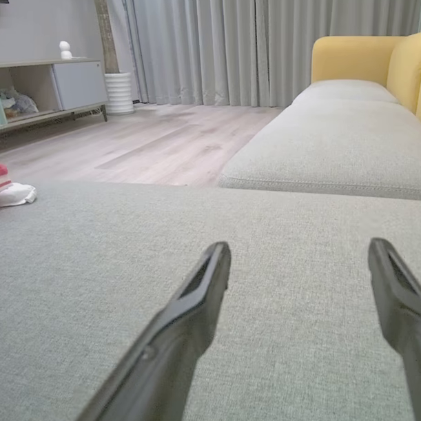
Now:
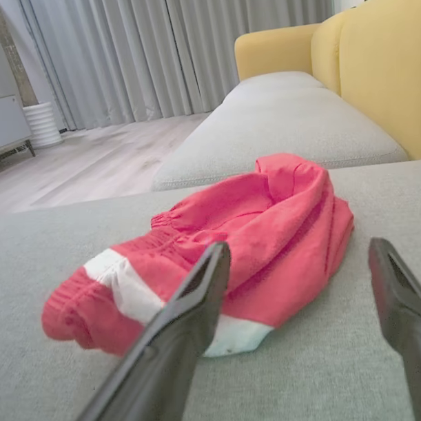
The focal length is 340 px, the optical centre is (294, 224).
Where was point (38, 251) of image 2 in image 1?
[110, 233]
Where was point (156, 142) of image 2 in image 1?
[219, 128]
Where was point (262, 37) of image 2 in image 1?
[342, 42]
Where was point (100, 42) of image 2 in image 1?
[185, 23]
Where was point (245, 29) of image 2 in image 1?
[326, 31]
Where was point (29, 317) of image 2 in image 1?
[95, 310]
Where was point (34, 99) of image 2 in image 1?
[116, 68]
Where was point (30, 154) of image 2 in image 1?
[103, 119]
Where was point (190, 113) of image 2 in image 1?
[256, 105]
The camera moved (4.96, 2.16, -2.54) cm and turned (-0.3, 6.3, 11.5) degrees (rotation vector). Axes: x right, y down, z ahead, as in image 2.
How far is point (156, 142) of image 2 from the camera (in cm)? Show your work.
In image 1: (219, 128)
Lens distortion: small
Without the rotation = (219, 128) rotated by (0.3, -6.3, -11.5) degrees = (160, 144)
Disparity in x = 160 - 156 = 4 px, too small to triangulate
Depth ~ 270.9 cm
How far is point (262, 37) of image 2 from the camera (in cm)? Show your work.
In image 1: (342, 42)
Lens distortion: small
Without the rotation = (342, 42) rotated by (0.3, -6.3, -11.5) degrees = (267, 38)
Disparity in x = 267 - 262 = 5 px, too small to triangulate
Depth ~ 272.2 cm
